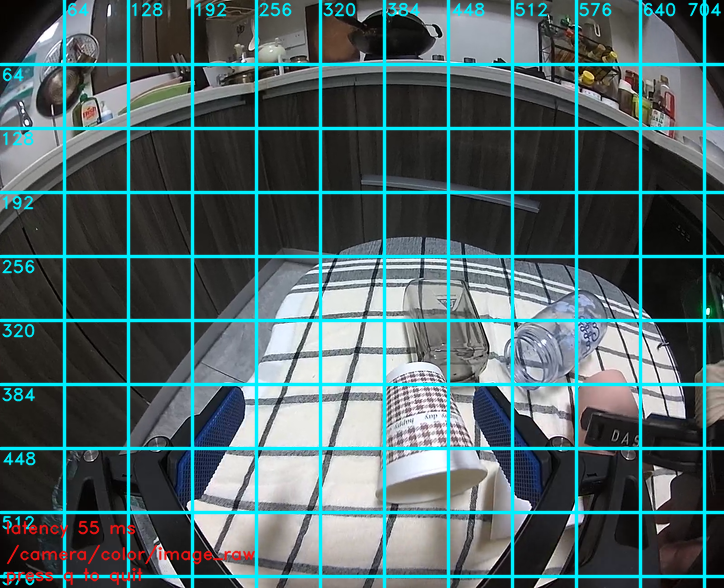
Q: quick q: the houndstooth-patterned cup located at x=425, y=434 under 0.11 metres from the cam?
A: Nope
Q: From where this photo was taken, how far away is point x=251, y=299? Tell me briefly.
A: It's about 1.115 metres away.
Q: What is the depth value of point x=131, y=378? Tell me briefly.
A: Around 0.572 metres.
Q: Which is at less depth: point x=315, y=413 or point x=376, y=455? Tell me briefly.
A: Closer: point x=376, y=455
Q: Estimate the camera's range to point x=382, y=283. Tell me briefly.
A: 0.360 metres or so.
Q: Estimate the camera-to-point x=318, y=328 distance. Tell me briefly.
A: That's 0.308 metres.
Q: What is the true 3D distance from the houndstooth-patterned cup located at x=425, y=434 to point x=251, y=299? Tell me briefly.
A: Just about 1.088 metres.
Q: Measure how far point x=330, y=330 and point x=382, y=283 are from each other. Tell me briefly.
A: 0.101 metres or so.
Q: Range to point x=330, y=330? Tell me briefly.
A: Its depth is about 0.305 metres.
